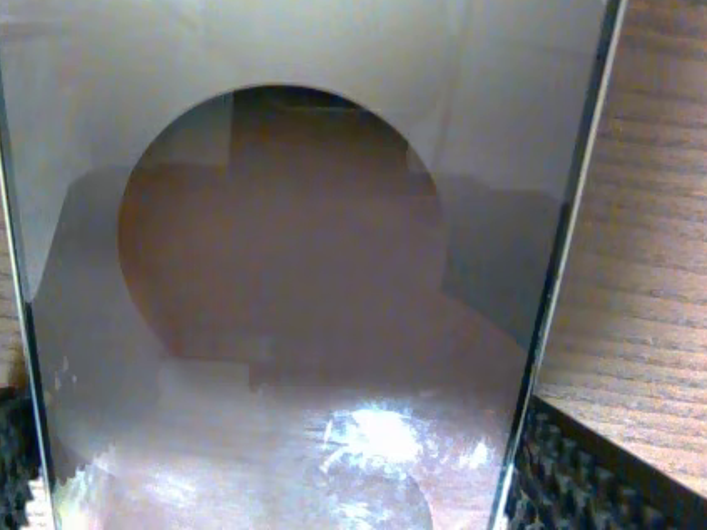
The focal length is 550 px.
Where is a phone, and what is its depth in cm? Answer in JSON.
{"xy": [296, 101], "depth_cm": 6.9}
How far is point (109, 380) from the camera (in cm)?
8.6
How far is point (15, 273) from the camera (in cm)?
7.9
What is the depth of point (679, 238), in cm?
8.4
